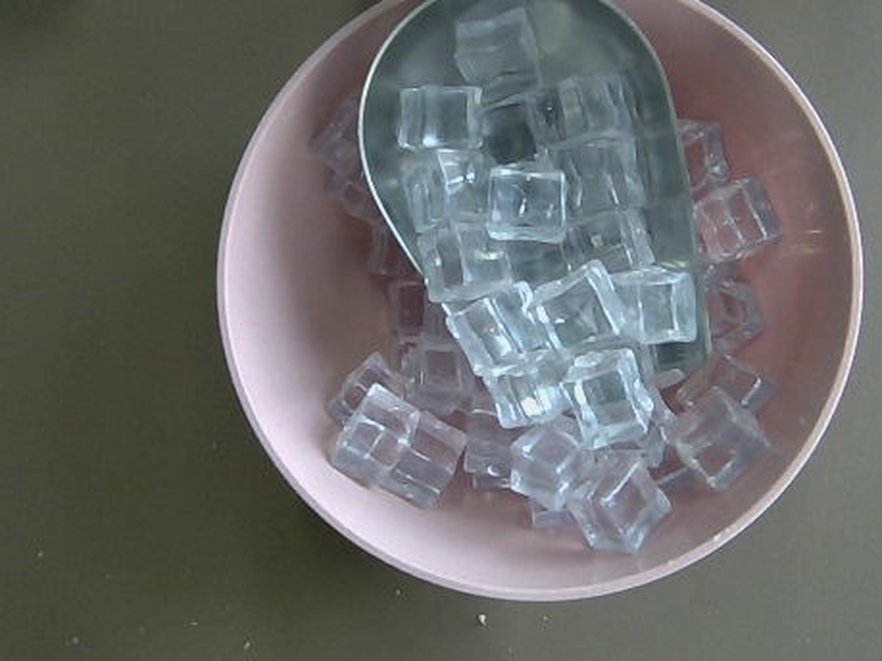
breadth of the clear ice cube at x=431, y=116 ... 2.5 cm
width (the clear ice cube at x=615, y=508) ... 2.8 cm
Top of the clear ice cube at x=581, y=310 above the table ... 10.0 cm
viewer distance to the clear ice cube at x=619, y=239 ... 28.3 cm
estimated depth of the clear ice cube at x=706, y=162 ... 32.1 cm
